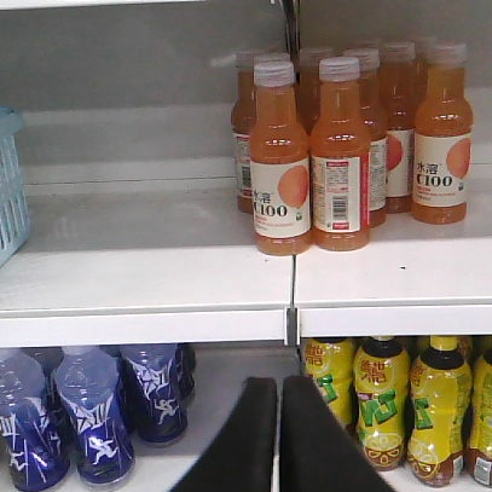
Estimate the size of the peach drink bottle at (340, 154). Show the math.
Real size: about 19.8 cm
Edge pixels: (340, 57), (340, 250)
Size in pixels = 250 - 57 = 193 px
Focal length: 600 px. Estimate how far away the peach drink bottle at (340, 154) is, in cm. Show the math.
Depth = focal length * real size / size in pixels = 600 * 19.8 / 193 = 61.6 cm
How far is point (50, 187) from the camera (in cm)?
88.0
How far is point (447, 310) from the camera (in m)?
0.55
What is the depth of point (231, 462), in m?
0.08
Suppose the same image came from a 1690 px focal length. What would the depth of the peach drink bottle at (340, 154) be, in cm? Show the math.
Depth = focal length * real size / size in pixels = 1690 * 19.8 / 193 = 173.4 cm
